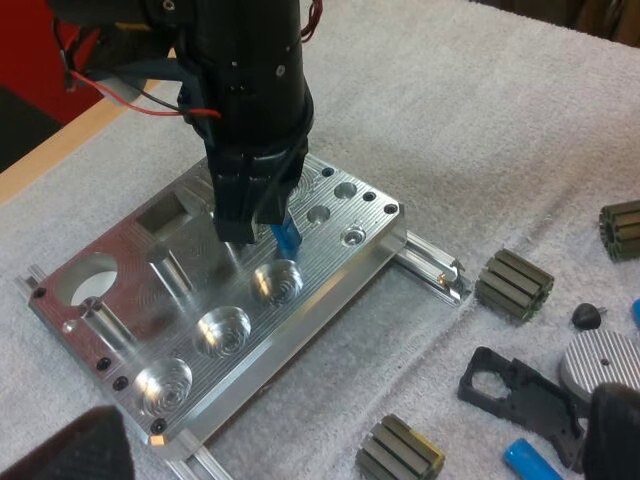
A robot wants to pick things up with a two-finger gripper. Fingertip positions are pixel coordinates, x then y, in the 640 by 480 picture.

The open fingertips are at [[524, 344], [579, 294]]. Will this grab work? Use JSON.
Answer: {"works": false, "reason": "slips"}

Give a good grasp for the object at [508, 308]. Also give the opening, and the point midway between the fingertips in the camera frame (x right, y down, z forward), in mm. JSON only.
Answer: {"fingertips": [[481, 326], [543, 265]], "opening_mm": 69, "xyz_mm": [129, 31, 437]}

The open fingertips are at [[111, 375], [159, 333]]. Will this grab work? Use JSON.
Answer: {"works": false, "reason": "misses"}

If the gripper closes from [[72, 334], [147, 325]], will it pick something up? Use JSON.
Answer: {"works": true}

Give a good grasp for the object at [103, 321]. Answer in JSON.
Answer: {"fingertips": [[88, 351], [134, 310]]}

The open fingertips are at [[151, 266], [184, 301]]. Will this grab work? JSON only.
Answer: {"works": true}

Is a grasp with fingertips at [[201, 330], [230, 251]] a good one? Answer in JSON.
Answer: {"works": false, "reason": "misses"}

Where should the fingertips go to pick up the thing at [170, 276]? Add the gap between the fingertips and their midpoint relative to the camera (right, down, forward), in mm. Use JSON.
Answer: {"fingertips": [[150, 294], [197, 263]], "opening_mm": 39, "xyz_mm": [-111, 19, 427]}

